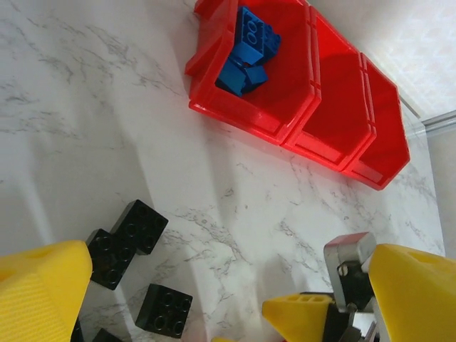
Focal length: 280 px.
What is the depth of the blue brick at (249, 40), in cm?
31.4
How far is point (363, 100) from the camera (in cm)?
37.9
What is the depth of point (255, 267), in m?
0.294
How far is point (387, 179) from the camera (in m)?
0.440
